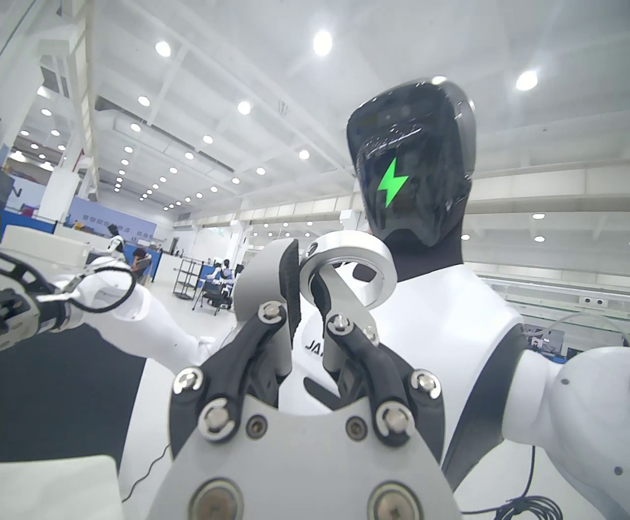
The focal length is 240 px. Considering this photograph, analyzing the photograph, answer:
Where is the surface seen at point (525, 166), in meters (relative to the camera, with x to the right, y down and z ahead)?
(5.024, -2.235, 5.083)

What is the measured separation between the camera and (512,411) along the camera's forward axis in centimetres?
20.6

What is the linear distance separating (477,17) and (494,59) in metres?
0.778

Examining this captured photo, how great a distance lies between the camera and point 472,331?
22.5 centimetres

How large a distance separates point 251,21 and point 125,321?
531.8cm

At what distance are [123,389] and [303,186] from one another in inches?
274.73

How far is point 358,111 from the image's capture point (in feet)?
1.019

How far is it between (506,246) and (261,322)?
29.511ft

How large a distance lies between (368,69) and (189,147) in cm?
542.2

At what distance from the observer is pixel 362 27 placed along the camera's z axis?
3557mm

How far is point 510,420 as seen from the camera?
0.207 metres

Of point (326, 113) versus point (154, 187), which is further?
point (154, 187)

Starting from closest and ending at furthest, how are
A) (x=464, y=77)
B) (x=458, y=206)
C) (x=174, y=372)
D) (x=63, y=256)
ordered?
1. (x=458, y=206)
2. (x=174, y=372)
3. (x=63, y=256)
4. (x=464, y=77)

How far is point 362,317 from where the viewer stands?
0.322 feet

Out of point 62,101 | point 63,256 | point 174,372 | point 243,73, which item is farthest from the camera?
point 62,101

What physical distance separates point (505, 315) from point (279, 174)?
24.776 feet

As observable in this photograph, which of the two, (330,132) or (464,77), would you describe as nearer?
(464,77)

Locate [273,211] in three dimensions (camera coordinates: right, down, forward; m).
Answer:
(-1.146, -1.750, 8.037)

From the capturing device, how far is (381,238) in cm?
37.0

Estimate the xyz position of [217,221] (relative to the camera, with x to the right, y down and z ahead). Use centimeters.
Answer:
(-289.1, -133.5, 753.8)

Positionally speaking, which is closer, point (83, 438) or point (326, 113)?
point (83, 438)

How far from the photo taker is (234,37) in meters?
3.935

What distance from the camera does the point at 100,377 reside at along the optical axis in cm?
91.4
